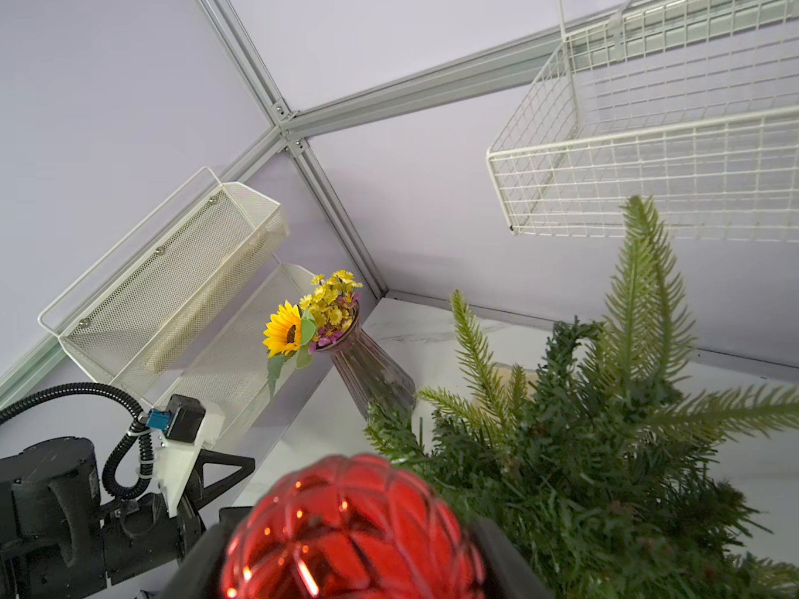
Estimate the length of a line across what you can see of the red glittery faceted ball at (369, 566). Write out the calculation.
Physical size ≈ 4.8 cm
Edge pixels: (223, 566), (483, 566)
Apparent size = 483 - 223 = 260 px
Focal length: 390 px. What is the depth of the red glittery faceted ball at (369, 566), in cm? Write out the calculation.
Distance from the camera = focal length · physical size / apparent size = 390 · 4.8 / 260 = 7.2 cm
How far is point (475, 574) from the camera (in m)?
0.072
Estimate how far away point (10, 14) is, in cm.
46.7
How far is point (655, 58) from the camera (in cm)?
33.5
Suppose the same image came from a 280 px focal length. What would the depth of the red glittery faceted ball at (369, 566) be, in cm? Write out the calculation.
Distance from the camera = focal length · physical size / apparent size = 280 · 4.8 / 260 = 5.2 cm
